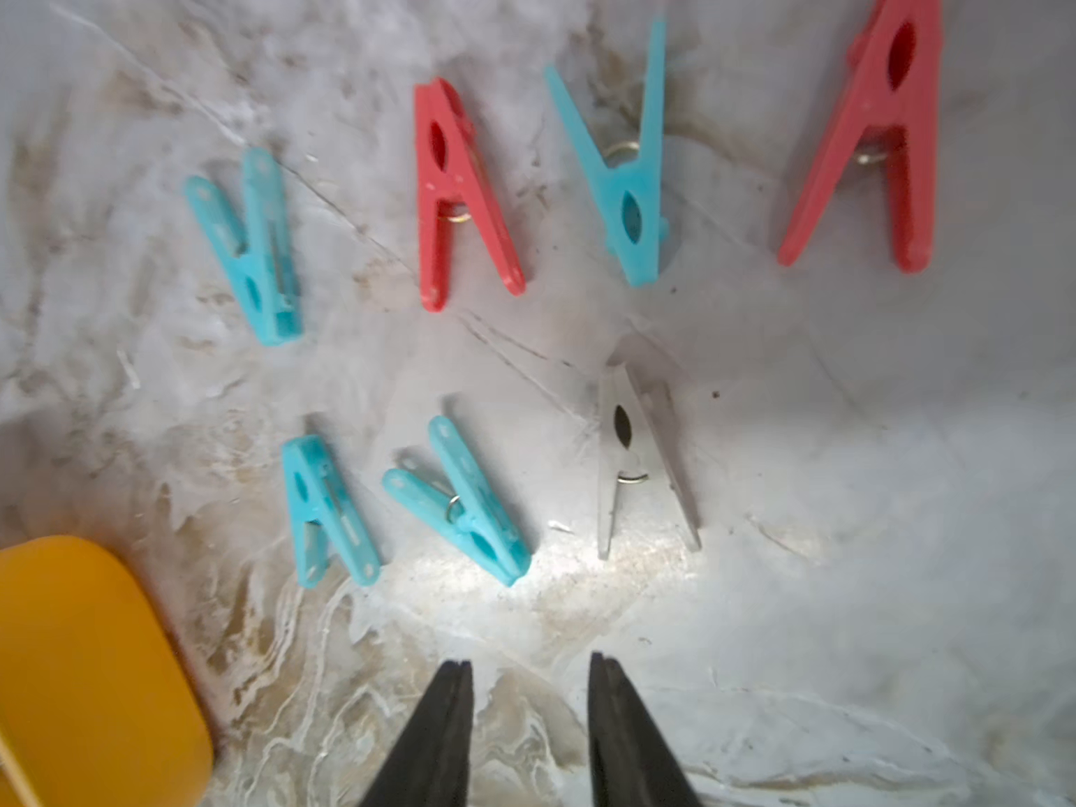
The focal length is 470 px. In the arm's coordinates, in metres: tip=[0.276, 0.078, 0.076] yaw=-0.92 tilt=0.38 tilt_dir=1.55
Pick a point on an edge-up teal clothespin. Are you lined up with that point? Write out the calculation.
Edge-up teal clothespin: at (250, 251)
Spot straight below the gripper: (592, 535)
Offset right in the picture ≈ -0.110 m
Offset up in the picture ≈ 0.084 m
Picture right, in the arm's axes = (cos(yaw), sin(yaw)) = (cos(-0.92), sin(-0.92)) = (0.606, -0.796)
Picture up, in the arm's axes = (-sin(yaw), cos(yaw)) = (0.796, 0.606)
Move = offset right * picture right + offset up * picture up = -0.110 * (0.606, -0.796) + 0.084 * (0.796, 0.606) = (0.000, 0.138) m
New position = tip + move = (0.276, 0.078) + (0.000, 0.138) = (0.276, 0.216) m
Distance to move = sqrt(0.000^2 + 0.138^2) = 0.138 m
Lined up (within 0.02 m)? 0.138 >= 0.02, so no
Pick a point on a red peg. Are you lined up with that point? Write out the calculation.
Red peg: at (887, 106)
Spot straight below the gripper: (592, 535)
Offset right in the picture ≈ 0.062 m
Offset up in the picture ≈ 0.109 m
Picture right, in the arm's axes = (cos(yaw), sin(yaw)) = (cos(-0.92), sin(-0.92)) = (0.606, -0.796)
Picture up, in the arm's axes = (-sin(yaw), cos(yaw)) = (0.796, 0.606)
Move = offset right * picture right + offset up * picture up = 0.062 * (0.606, -0.796) + 0.109 * (0.796, 0.606) = (0.124, 0.017) m
New position = tip + move = (0.276, 0.078) + (0.124, 0.017) = (0.400, 0.095) m
Distance to move = sqrt(0.124^2 + 0.017^2) = 0.125 m
Lined up (within 0.02 m)? 0.125 >= 0.02, so no
